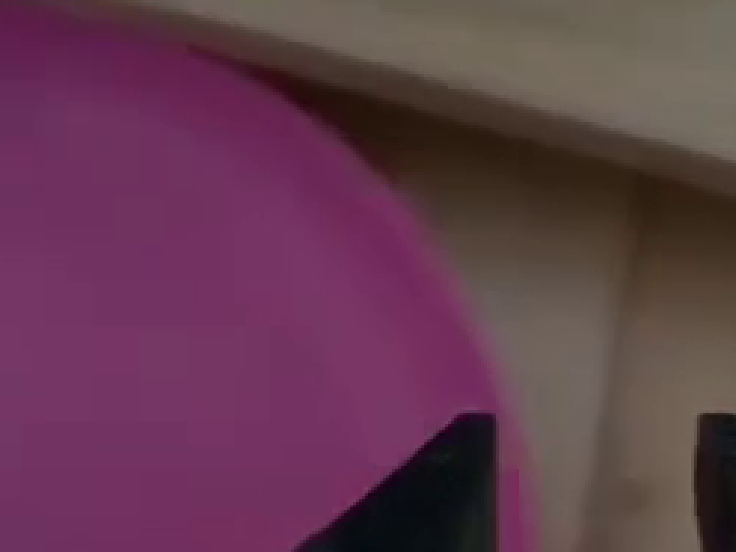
What distance separates the surface at 40,313 from the surface at 146,126 in centimeters? About 3.9 centimetres.
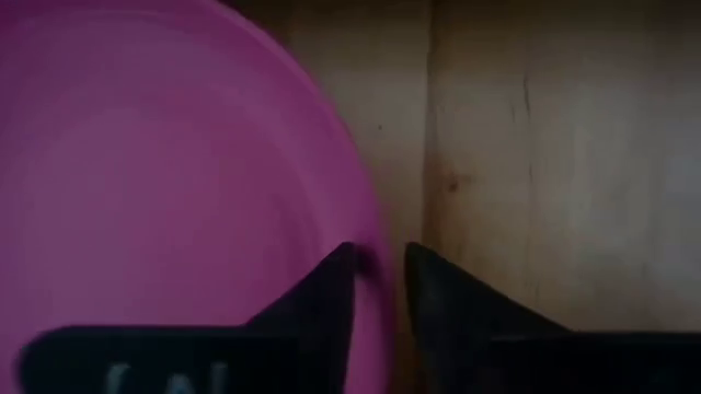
What distance separates the surface at 622,215 from the surface at 509,234 in centimeters? About 3.5 centimetres.
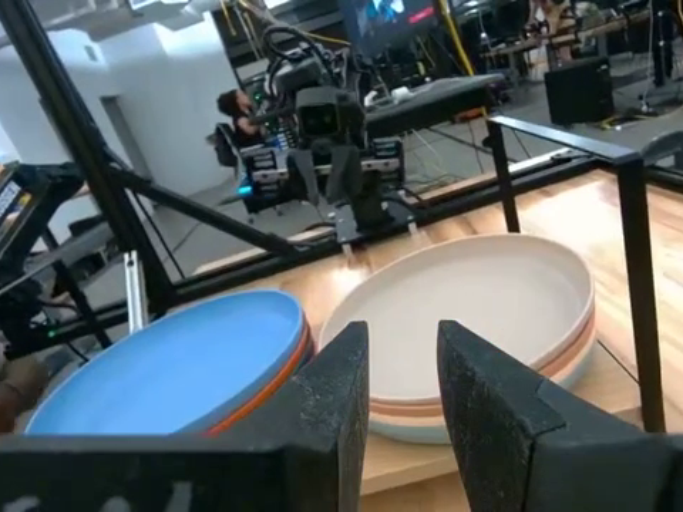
What distance separates the surface at 59,413 from the surface at 104,205 in centimeters? About 40.4 centimetres.
